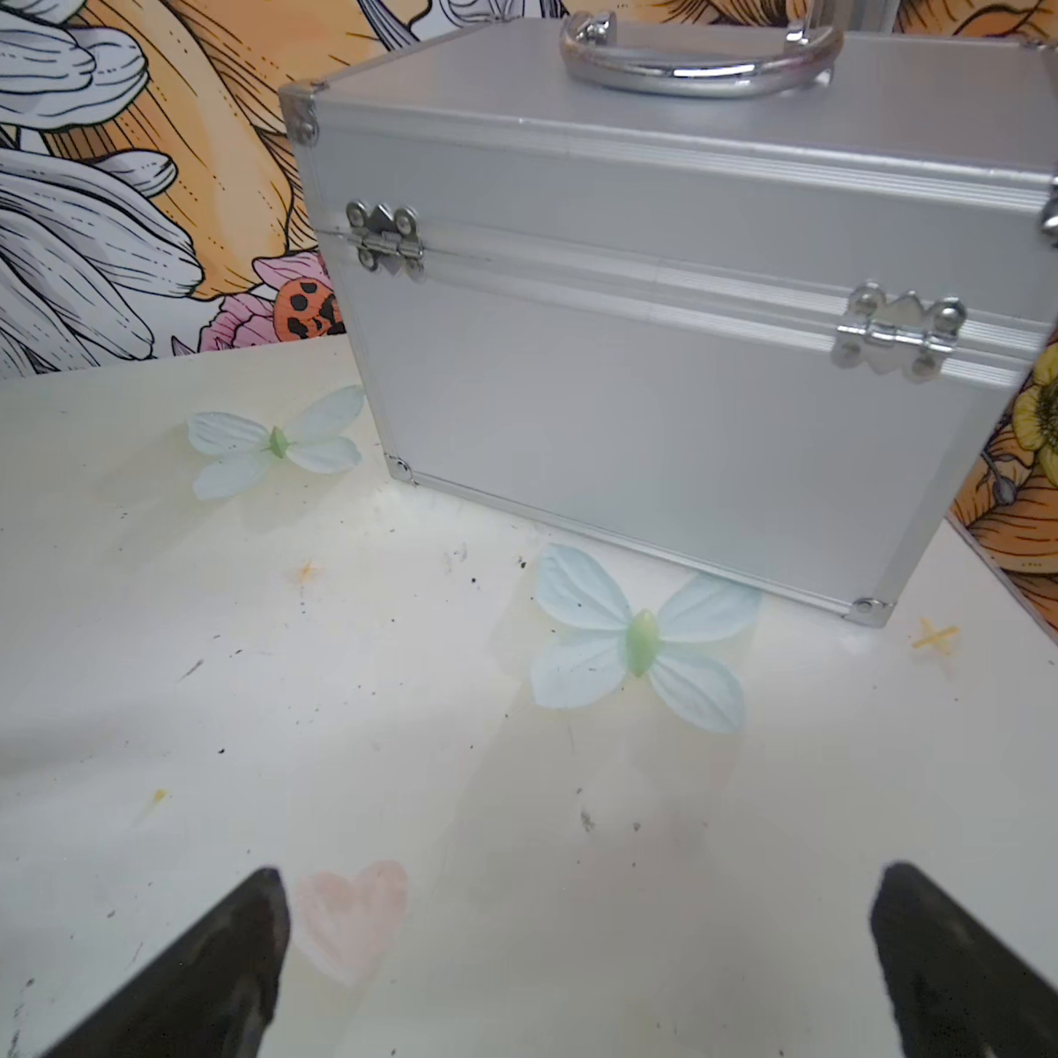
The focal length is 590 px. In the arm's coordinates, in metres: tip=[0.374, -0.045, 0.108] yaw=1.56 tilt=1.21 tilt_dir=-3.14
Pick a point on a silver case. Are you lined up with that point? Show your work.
Silver case: at (666, 366)
Where the gripper would land if lowered straight down: (594, 1004)
Offset right in the picture ~ 0.028 m
Offset up in the picture ~ 0.166 m
Picture right, in the arm's axes = (cos(yaw), sin(yaw)) = (cos(1.56), sin(1.56)) = (0.011, 1.000)
Picture up, in the arm's axes = (-sin(yaw), cos(yaw)) = (-1.000, 0.011)
Move = offset right * picture right + offset up * picture up = 0.028 * (0.011, 1.000) + 0.166 * (-1.000, 0.011) = (-0.166, 0.030) m
New position = tip + move = (0.374, -0.045) + (-0.166, 0.030) = (0.208, -0.015) m
Length of the move = sqrt((-0.166)**2 + 0.030**2) = 0.169 m
Lined up (within 0.02 m)? 0.169 >= 0.02, so no
